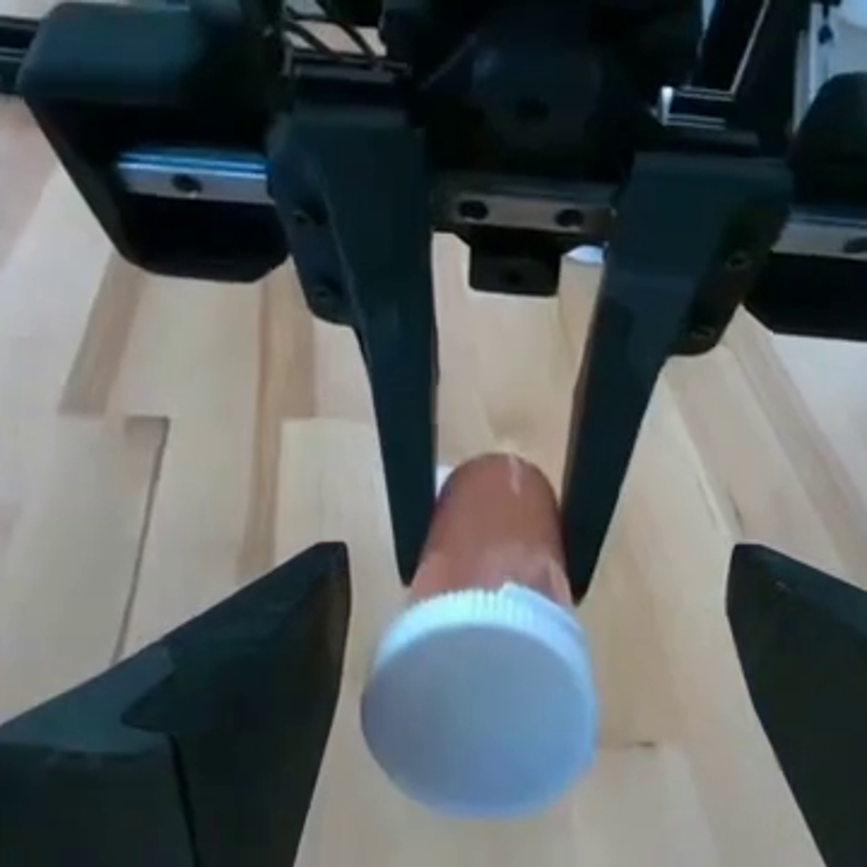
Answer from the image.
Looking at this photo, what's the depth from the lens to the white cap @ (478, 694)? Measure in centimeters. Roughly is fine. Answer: roughly 8 centimeters
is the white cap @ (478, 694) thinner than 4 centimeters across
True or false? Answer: true
